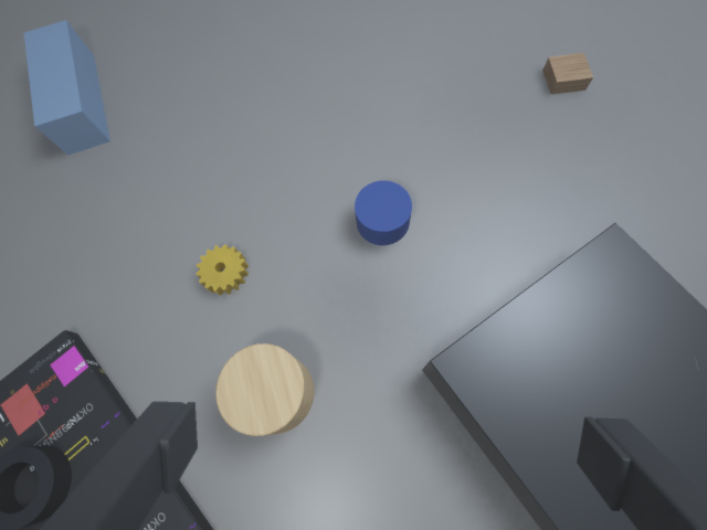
The box located at (578, 367) and the book located at (76, 424): distance, in metres?
about 0.368 metres

Need depth of the box located at (578, 367) from the camera. I need it in metres.
about 0.288 metres

Give me the depth of the gear located at (214, 267). I need it in metres.
about 0.371 metres

From this vantage point, how far off is pixel (558, 493), in metres?
about 0.263 metres

Camera distance of the cylinder located at (382, 212), in metres?
about 0.362 metres

How far away does pixel (329, 235) sit from the point where this was shot, in metres?
about 0.391 metres

What's the distance from my viewpoint to the book located at (76, 424), in metres?
about 0.329 metres

